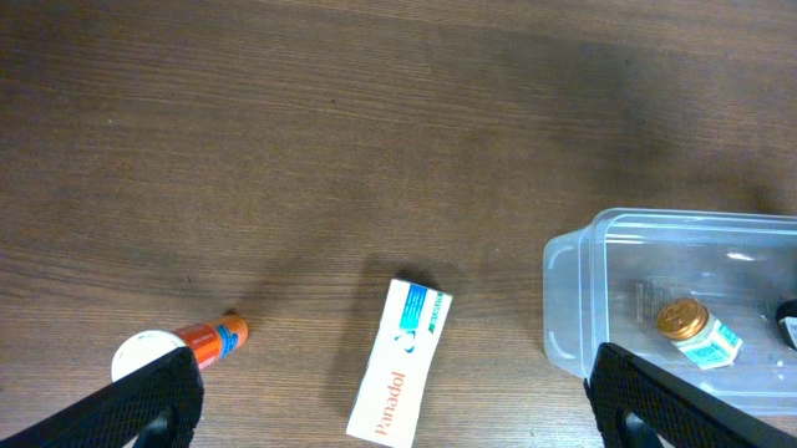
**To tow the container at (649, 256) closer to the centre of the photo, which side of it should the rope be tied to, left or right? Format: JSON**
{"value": "left"}

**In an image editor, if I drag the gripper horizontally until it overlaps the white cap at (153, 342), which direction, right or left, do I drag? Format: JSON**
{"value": "left"}

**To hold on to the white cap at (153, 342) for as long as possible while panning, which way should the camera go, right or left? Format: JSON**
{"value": "left"}

